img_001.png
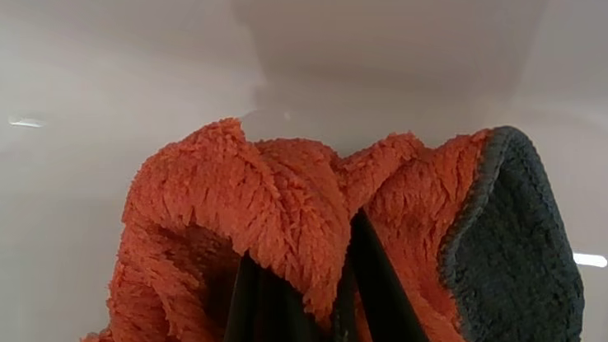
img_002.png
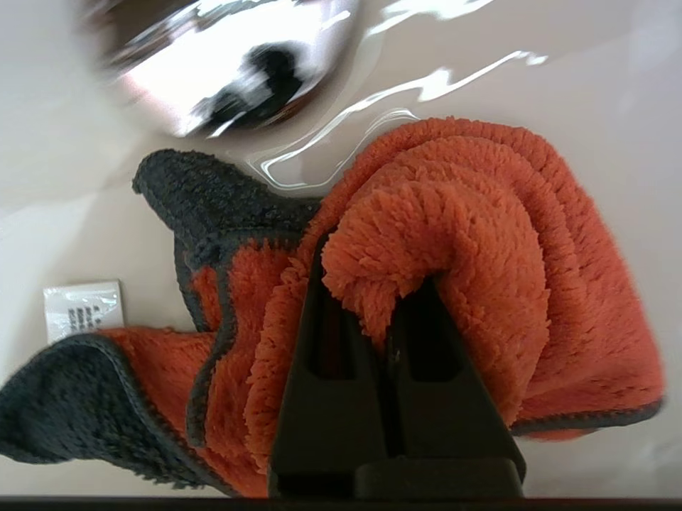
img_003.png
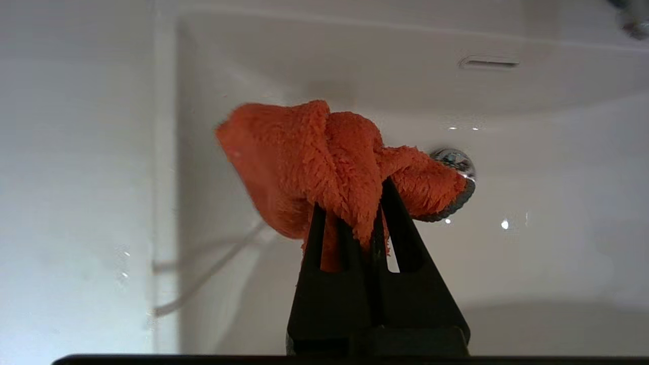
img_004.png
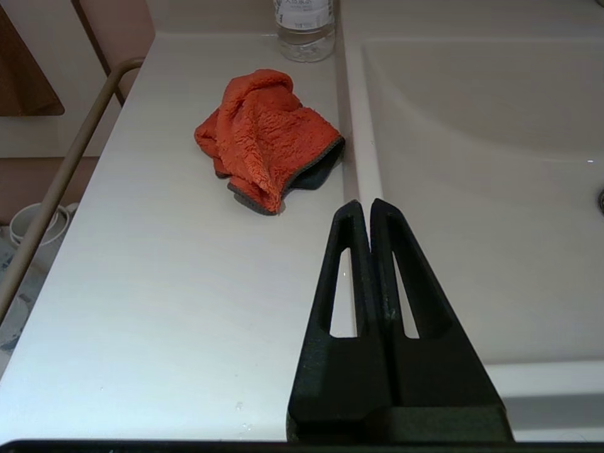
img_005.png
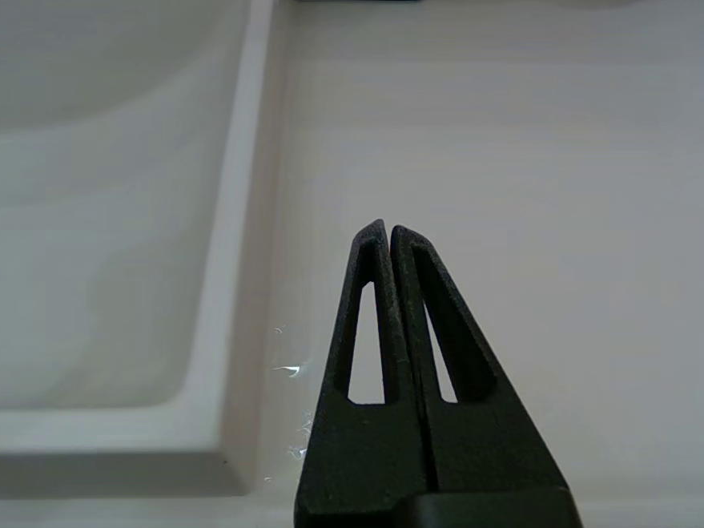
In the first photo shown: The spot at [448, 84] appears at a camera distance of 7.1 inches.
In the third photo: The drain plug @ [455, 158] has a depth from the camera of 16.1 inches.
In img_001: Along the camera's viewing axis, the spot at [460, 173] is 5.3 inches out.
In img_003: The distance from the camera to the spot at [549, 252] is 16.8 inches.
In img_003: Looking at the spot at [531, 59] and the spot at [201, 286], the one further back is the spot at [531, 59].
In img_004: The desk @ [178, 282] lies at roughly 11.8 inches from the camera.
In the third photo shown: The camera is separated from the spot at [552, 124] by 17.4 inches.
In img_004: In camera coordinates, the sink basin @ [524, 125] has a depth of 17.3 inches.
